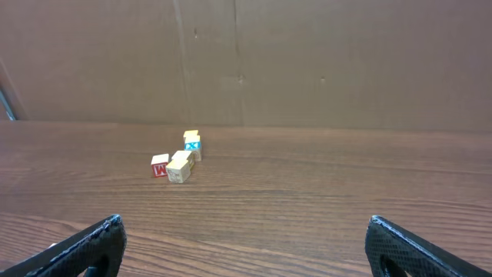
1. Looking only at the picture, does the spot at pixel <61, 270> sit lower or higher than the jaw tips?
lower
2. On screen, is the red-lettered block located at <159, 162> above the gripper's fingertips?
yep
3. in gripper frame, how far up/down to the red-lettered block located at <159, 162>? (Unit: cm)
15.9 centimetres down
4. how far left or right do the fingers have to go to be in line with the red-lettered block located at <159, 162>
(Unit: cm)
15.6 centimetres to the left
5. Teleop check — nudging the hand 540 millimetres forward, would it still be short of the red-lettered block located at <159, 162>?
nope
